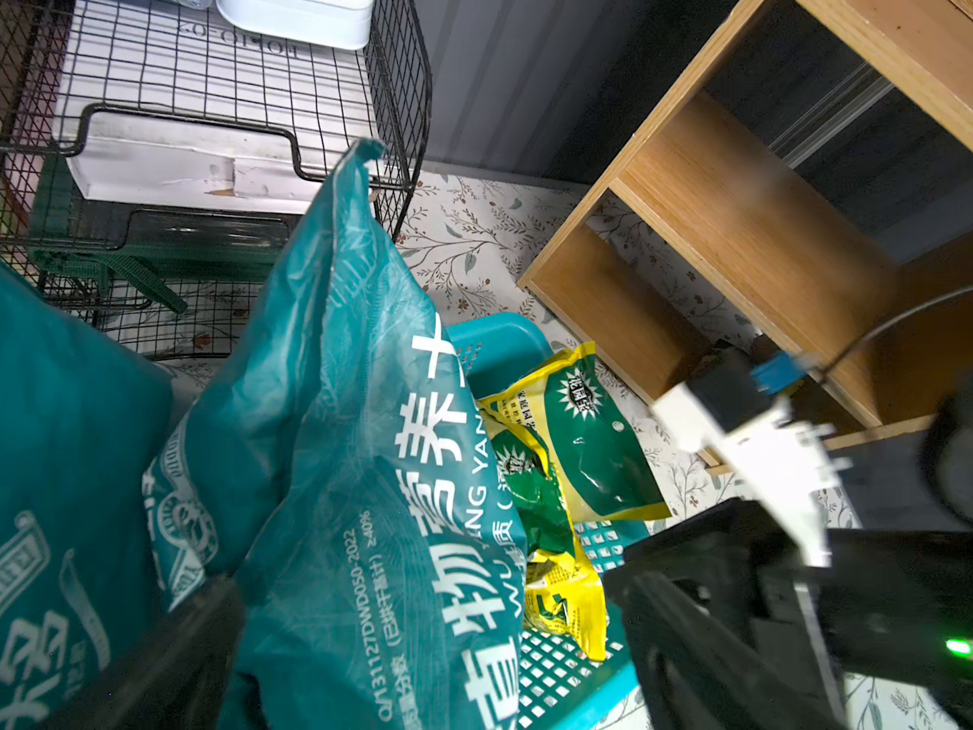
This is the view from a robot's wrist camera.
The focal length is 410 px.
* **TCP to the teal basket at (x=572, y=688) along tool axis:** 8.7 centimeters
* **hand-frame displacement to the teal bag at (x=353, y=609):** 2.4 centimeters to the left, 3.5 centimeters down, 2.0 centimeters forward
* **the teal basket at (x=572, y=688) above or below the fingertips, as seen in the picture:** below
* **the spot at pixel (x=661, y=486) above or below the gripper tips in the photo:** above
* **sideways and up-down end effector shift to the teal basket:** 9.5 centimeters to the right, 21.0 centimeters down
